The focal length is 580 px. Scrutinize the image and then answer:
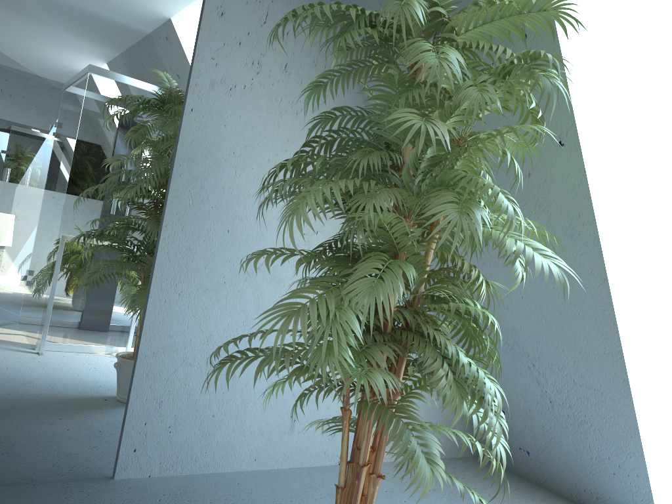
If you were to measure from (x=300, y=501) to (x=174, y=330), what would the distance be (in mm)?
906

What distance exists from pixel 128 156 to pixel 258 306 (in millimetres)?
857

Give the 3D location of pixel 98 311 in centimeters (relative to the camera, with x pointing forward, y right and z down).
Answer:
(228, -93, 23)

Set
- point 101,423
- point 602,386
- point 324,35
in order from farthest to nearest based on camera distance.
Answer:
point 324,35 → point 602,386 → point 101,423

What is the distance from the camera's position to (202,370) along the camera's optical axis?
8.31 ft

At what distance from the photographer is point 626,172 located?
2248 millimetres

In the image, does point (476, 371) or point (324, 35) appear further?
point (324, 35)

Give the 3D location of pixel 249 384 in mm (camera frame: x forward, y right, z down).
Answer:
(2673, -396, 610)

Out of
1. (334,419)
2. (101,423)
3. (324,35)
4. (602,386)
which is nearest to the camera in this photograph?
(334,419)

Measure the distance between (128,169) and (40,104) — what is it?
38cm

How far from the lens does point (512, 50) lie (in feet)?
6.88

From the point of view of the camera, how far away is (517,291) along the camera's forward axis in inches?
105

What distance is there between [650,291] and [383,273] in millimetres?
1552

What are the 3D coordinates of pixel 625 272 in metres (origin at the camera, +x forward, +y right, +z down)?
(2.31, 1.15, 0.08)

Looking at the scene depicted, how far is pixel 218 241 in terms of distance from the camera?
2.52m

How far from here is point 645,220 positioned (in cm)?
236

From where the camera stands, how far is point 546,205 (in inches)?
90.8

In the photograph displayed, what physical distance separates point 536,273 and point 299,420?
71.7 inches

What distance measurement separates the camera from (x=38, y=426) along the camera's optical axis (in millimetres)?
2198

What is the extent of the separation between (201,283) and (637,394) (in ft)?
6.26

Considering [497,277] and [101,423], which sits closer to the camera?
[101,423]

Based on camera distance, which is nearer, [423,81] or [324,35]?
[423,81]

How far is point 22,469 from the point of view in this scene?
218 centimetres
